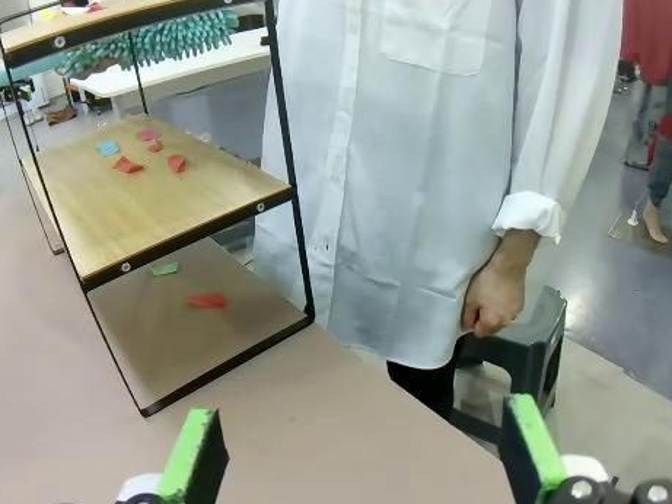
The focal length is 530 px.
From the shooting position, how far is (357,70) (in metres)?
0.528

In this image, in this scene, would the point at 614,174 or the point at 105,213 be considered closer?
the point at 105,213

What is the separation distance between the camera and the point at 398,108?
52.0cm

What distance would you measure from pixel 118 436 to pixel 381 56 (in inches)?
17.80

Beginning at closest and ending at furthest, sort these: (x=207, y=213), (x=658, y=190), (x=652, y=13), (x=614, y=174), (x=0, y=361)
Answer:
(x=207, y=213)
(x=0, y=361)
(x=652, y=13)
(x=658, y=190)
(x=614, y=174)

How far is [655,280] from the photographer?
1.848 m

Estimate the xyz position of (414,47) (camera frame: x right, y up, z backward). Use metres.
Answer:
(0.077, 0.202, -0.486)

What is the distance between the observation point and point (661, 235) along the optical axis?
204.4 centimetres

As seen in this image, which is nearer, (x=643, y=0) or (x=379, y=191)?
(x=379, y=191)

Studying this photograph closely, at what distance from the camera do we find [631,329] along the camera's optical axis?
163.4 centimetres

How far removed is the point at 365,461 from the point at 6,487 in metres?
0.336

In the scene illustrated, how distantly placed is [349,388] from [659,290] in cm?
182.2

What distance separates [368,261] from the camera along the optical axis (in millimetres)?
614

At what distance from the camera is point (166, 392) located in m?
0.487

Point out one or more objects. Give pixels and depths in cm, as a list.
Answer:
- grey stool (515, 354): 112.8 cm

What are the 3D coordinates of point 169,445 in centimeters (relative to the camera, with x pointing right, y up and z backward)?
(-15.0, -17.3, -43.4)

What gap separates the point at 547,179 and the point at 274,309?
1.066 feet

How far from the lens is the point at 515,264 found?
0.542 metres
